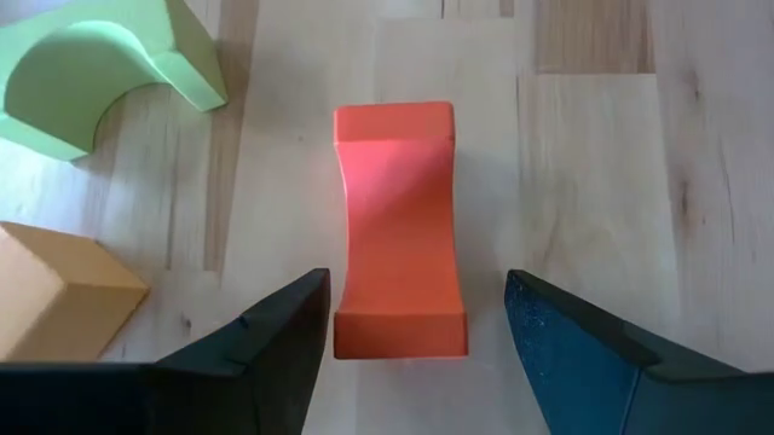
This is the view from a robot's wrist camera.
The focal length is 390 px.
Query: To reach the green arch block at (98,61), which vertical direction in the picture must the orange block at (61,296) travel?
Result: up
Query: Which sideways direction should the gripper take to stay clear of the green arch block at (98,61)?
Result: right
Query: The orange block at (61,296) stays still: does the gripper need to go right to line up with it?
Result: no
Query: Does a forward translation of 2 centimetres leave the gripper's fingertips short of the point level with the green arch block at (98,61)?
Result: yes
